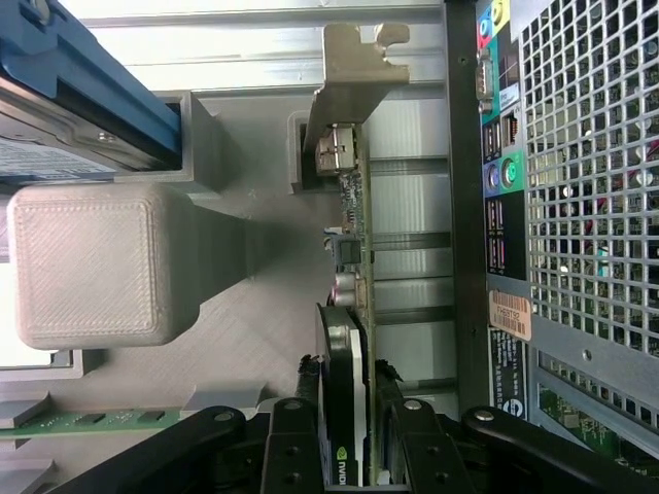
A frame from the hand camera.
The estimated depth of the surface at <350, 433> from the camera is 5.3 inches.
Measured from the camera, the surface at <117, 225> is 2.6 inches away.
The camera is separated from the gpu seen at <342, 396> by 5.2 inches.
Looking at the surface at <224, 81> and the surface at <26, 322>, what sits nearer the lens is the surface at <26, 322>.
